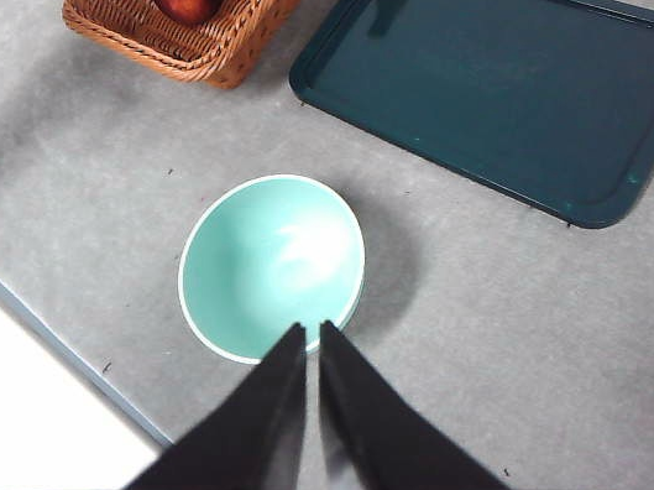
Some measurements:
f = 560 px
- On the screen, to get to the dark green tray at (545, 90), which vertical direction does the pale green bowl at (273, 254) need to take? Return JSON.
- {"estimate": "up"}
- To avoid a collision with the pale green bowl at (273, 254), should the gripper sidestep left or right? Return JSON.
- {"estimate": "right"}
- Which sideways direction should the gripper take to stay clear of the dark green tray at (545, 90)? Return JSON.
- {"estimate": "left"}
